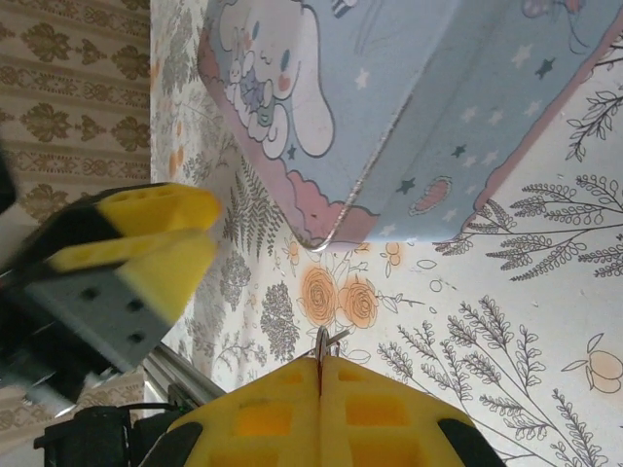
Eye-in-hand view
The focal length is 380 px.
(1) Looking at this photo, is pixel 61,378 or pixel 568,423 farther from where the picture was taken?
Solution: pixel 61,378
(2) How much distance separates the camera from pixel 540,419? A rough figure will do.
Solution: 14 centimetres
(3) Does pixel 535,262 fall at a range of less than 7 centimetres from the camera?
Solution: no
